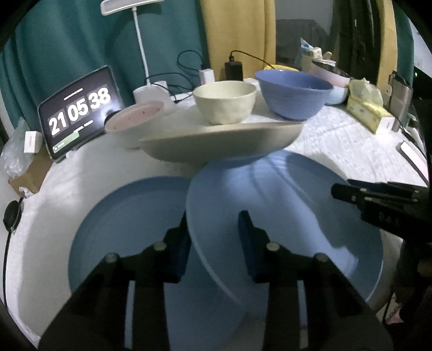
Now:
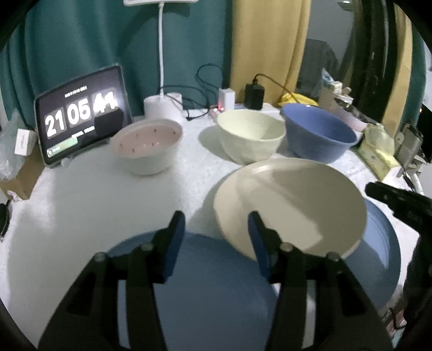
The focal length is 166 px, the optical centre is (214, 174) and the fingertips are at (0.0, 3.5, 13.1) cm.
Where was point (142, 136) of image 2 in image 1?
[132, 118]
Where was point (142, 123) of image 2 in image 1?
[132, 108]
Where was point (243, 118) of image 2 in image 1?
[218, 86]
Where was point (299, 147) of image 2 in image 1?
[276, 105]
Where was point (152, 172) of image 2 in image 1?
[141, 142]
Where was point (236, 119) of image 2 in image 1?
[210, 88]
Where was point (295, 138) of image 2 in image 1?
[271, 97]
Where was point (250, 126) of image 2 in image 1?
[223, 90]
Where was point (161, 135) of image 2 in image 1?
[149, 114]
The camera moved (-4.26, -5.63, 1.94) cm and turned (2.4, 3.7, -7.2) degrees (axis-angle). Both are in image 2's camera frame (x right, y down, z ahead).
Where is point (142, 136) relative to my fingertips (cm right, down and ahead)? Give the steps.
Match in image 1: (132, 118)
Lens distortion: too large to triangulate
Depth ≈ 28.6 cm
Right of the camera ≈ -13.7 cm
Down from the camera ≈ -7.2 cm
Offset = (right, down, depth) - fingertips = (-13.7, -7.2, 28.6) - (0.0, 3.5, 13.1) = (-13.7, -10.7, 15.5) cm
Is that point where the fingertips would close? no
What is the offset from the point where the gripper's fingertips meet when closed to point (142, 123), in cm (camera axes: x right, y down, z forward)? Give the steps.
Match in image 1: (132, 108)
Lens distortion: too large to triangulate
Depth ≈ 28.0 cm
Right of the camera ≈ -13.5 cm
Down from the camera ≈ -9.6 cm
Offset = (right, down, depth) - fingertips = (-13.5, -9.6, 28.0) - (0.0, 3.5, 13.1) = (-13.5, -13.1, 14.9) cm
Is that point where the fingertips would close? no
